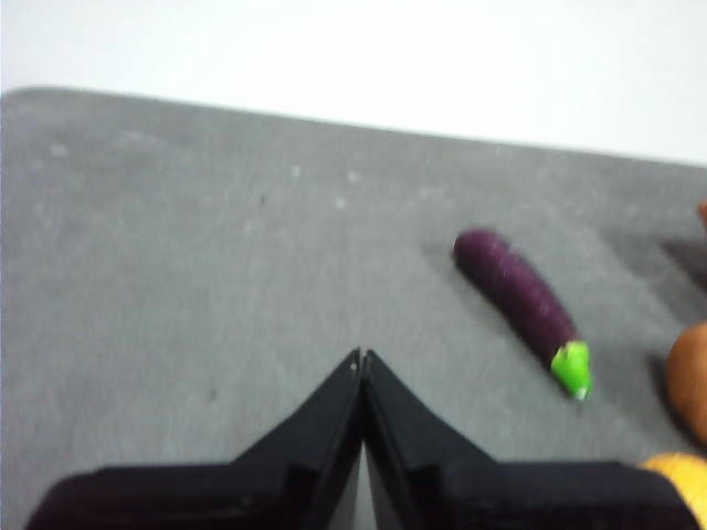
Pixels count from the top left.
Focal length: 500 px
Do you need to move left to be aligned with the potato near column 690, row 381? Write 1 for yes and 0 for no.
0

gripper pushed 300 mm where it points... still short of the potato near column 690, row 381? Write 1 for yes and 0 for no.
0

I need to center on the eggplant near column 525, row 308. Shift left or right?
right

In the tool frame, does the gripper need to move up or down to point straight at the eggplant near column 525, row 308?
down

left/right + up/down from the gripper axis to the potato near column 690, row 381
right by 0.197 m / down by 0.099 m

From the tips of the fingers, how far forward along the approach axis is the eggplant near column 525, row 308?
roughly 0.209 m

